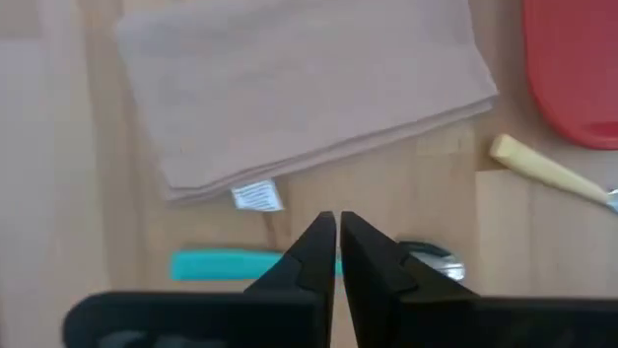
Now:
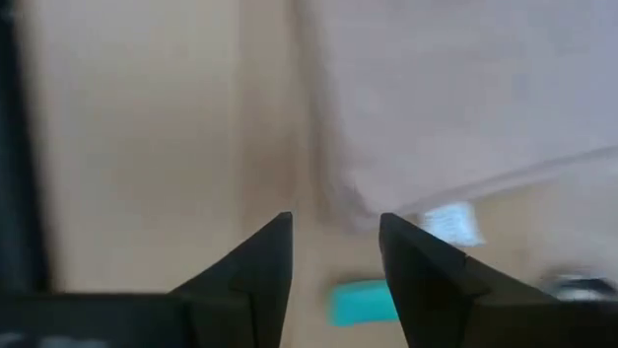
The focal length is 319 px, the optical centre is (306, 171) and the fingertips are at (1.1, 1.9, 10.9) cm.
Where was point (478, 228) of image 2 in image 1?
[279, 198]
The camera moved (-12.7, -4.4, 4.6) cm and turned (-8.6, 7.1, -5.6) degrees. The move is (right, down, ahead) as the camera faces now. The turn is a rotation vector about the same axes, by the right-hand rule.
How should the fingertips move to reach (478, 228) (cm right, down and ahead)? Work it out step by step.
Match in image 1: (279, 198)
Lens distortion: small
With the camera's turn undone = (279, 198) rotated by (8.6, -7.1, 5.6) degrees = (238, 145)
Shift in x = 238 - 478 = -240 px
Pixels from centre = 238 - 306 = -68 px
Depth = (focal length × move right - pixels from centre × move ahead) / shift = (319 × (-12.7) - (-68) × 4.6) / (-240) = (-4051.3 - (-312.8)) / (-240) = -3738.5 / (-240) = 15.6 cm
Right of the camera = (x - centre x) × depth / focal length = (478 - 306) × 15.6 / 319 = 8.4 cm
Down from the camera = (y - centre y) × depth / focal length = (228 - 171) × 15.6 / 319 = 2.8 cm
Offset = (right, down, depth) - fingertips = (8.4, 2.8, 15.6) - (1.1, 1.9, 10.9) = (7.3, 0.9, 4.7) cm
Between the fingers? no
